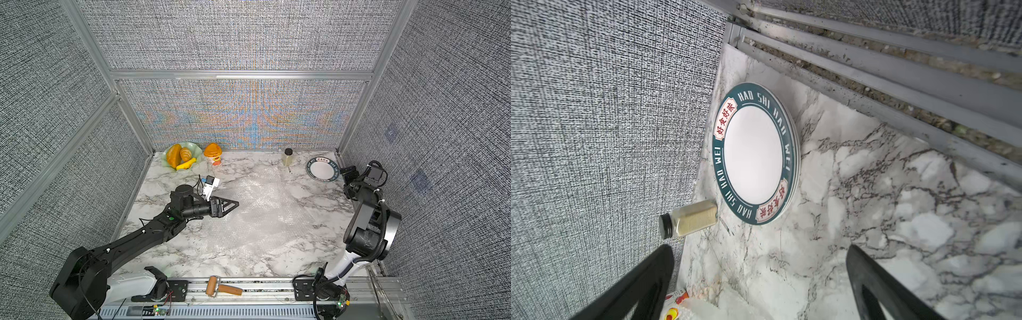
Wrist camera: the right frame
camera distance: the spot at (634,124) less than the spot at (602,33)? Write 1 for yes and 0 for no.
0
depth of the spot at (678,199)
Roughly 52.8 centimetres.
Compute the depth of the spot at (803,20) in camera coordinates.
Roughly 24.2 centimetres.
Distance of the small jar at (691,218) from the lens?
Roughly 34.6 centimetres.
